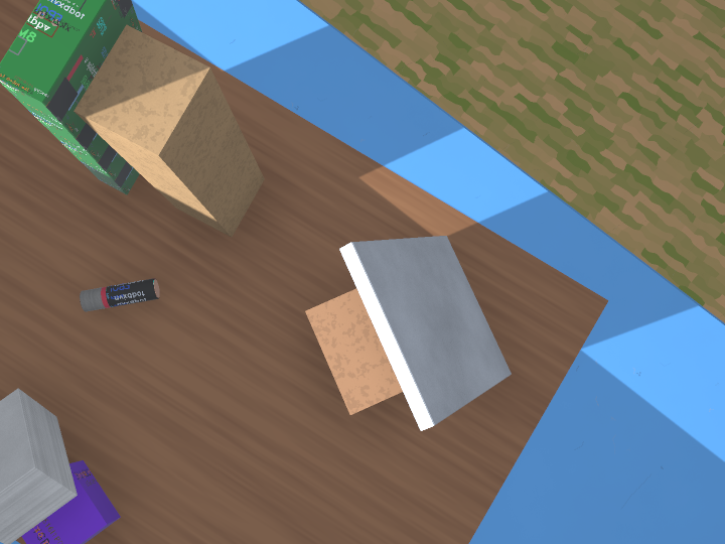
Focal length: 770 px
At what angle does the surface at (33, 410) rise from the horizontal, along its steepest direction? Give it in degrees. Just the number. 90
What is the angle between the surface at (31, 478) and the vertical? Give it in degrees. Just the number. 40
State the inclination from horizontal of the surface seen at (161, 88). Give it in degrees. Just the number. 0
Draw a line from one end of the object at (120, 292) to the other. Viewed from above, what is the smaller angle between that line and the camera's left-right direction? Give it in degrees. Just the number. 10
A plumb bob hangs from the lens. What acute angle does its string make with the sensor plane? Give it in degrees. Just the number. 81
